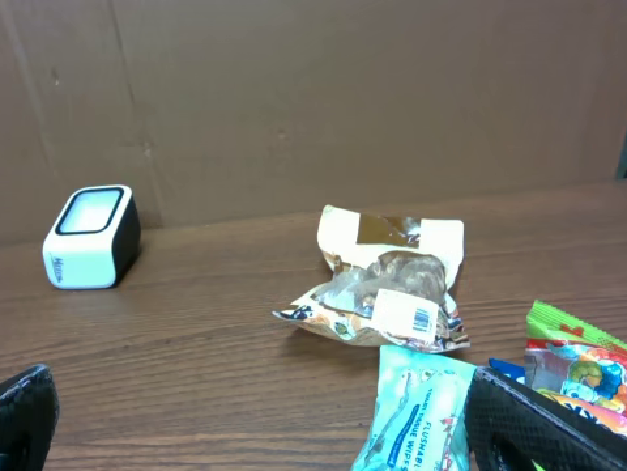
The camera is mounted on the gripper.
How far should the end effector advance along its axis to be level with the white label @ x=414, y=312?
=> about 21.7 centimetres
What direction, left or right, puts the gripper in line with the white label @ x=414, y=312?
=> right
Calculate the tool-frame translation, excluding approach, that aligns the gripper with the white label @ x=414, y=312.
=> right by 12.6 centimetres, then down by 13.1 centimetres
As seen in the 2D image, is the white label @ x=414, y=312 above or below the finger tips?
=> above
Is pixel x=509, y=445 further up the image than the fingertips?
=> no
